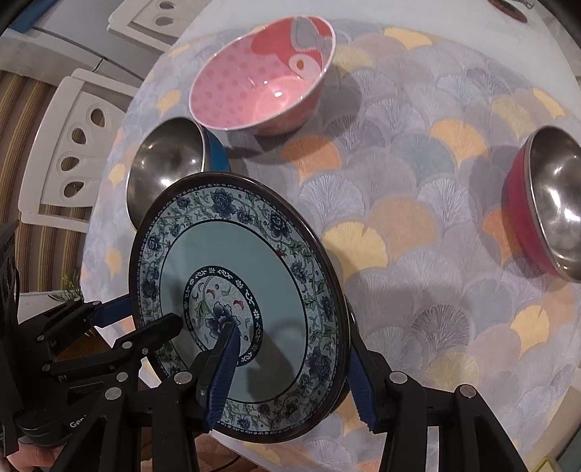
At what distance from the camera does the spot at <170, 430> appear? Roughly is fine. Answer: Roughly 0.05 metres
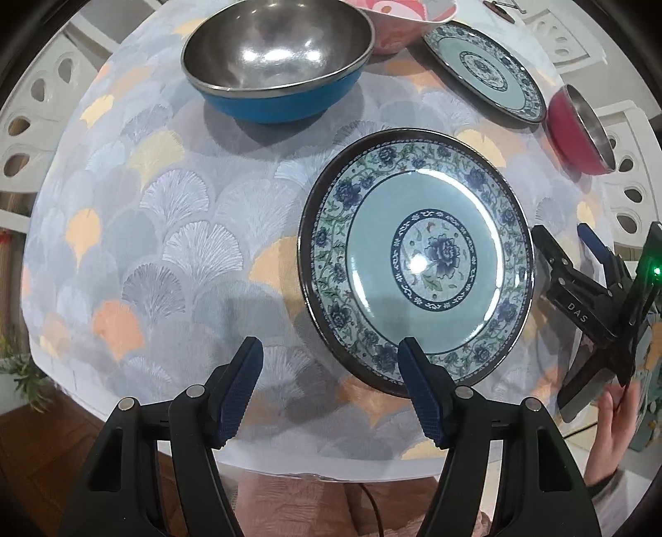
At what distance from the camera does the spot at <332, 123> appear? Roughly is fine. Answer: Roughly 0.16 metres
